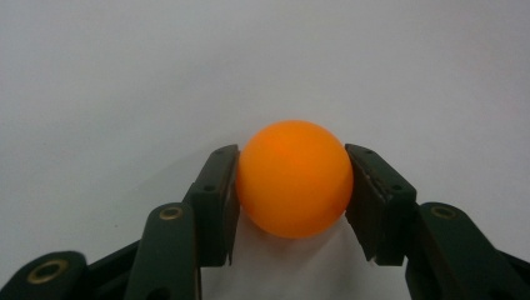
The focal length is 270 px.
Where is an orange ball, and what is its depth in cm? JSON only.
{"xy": [295, 171], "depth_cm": 6.8}
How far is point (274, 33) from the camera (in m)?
0.161
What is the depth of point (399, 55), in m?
0.163
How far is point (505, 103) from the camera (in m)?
0.154
